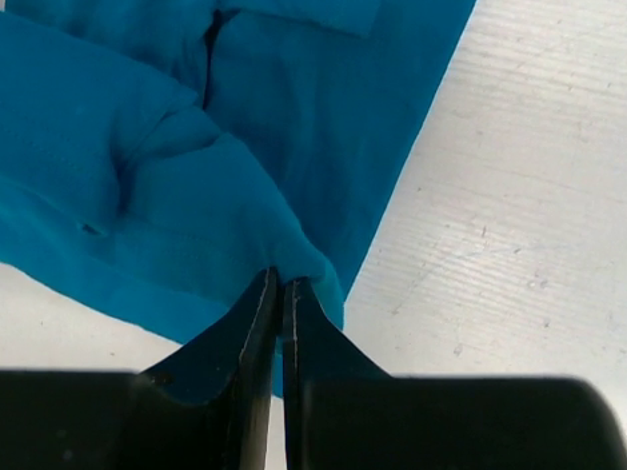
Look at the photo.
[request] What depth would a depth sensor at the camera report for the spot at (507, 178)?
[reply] 24.8 centimeters
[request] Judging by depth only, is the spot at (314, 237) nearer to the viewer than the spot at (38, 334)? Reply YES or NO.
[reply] YES
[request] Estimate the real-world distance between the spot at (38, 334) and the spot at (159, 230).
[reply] 20.7 centimeters
